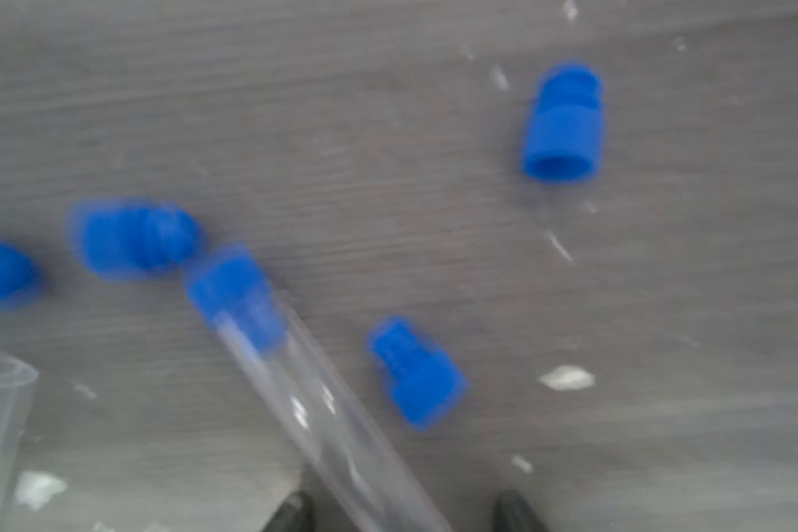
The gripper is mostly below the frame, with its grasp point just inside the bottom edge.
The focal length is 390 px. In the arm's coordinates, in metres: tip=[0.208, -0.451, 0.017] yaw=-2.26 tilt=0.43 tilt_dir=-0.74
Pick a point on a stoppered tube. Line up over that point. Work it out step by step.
Stoppered tube: at (341, 460)
Spot straight below the gripper: (393, 515)
Error right in the picture ~ -0.013 m
Error up in the picture ~ 0.013 m
Picture right, in the arm's axes = (cos(yaw), sin(yaw)) = (cos(-2.26), sin(-2.26)) = (-0.636, -0.772)
Picture up, in the arm's axes = (-sin(yaw), cos(yaw)) = (0.772, -0.636)
Move = error right * picture right + error up * picture up = -0.013 * (-0.636, -0.772) + 0.013 * (0.772, -0.636) = (0.018, 0.002) m
Goal = tip + move = (0.208, -0.451) + (0.018, 0.002) = (0.226, -0.449) m
Distance to move = sqrt(0.018**2 + 0.002**2) = 0.018 m
Lined up to begin with (within 0.02 m)? 0.018 < 0.02, so yes
